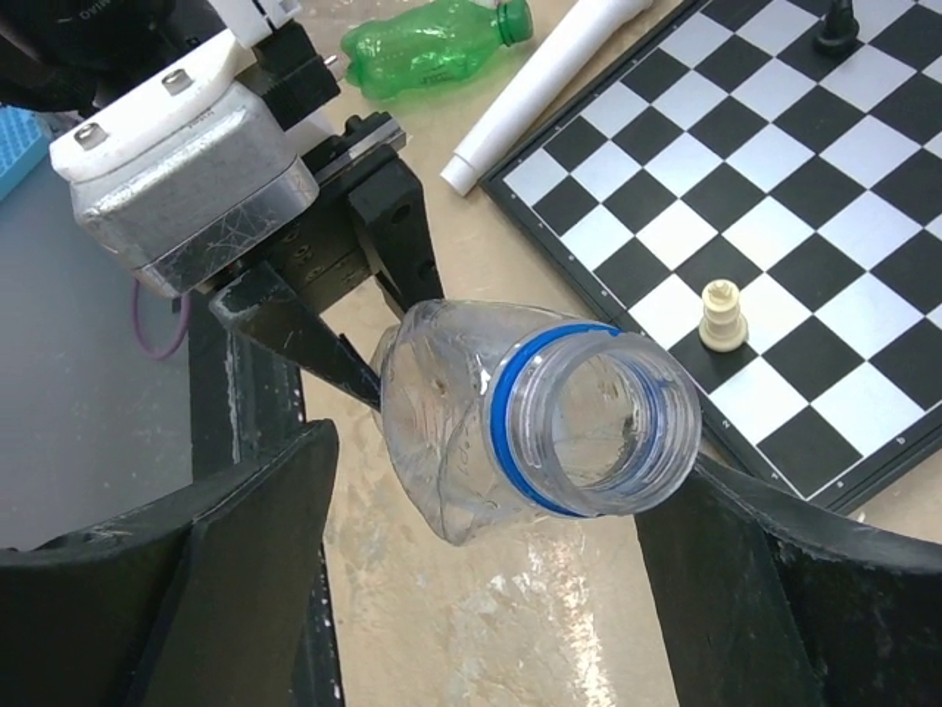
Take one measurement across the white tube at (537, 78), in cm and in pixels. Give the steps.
Actual size ≈ 3.3 cm
Edges: (523, 65), (555, 96)
Size in the image = √((555 - 523)² + (96 - 65)²) = 45 px
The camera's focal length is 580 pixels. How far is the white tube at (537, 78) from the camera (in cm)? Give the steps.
Distance from the camera = focal length × actual size / size in the image = 580 × 3.3 / 45 = 42.5 cm
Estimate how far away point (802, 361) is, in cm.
30.6
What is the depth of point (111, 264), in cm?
61.1
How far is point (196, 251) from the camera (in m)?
0.115
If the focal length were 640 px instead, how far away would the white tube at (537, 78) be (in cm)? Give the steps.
Distance from the camera = focal length × actual size / size in the image = 640 × 3.3 / 45 = 46.9 cm
